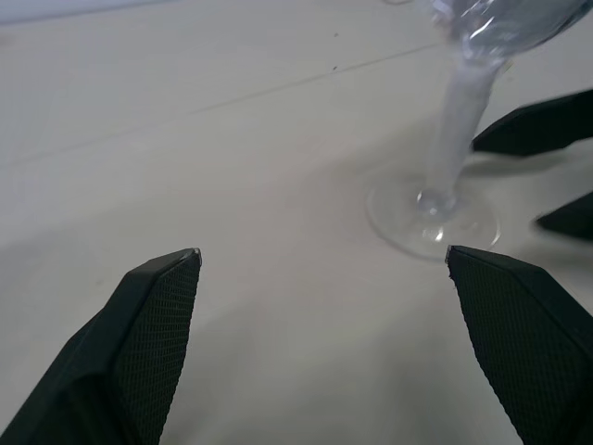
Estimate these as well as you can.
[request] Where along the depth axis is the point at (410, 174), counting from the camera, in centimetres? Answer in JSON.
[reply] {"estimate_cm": 22.0}
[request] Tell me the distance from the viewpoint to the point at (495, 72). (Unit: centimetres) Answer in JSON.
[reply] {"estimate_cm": 13.0}
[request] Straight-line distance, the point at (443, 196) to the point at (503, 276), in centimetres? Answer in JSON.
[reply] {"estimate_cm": 13.6}
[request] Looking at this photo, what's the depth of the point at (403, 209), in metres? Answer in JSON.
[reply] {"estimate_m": 0.199}
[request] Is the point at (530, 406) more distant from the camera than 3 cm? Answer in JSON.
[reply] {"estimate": true}
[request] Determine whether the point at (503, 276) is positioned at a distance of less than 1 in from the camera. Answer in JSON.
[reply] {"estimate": false}
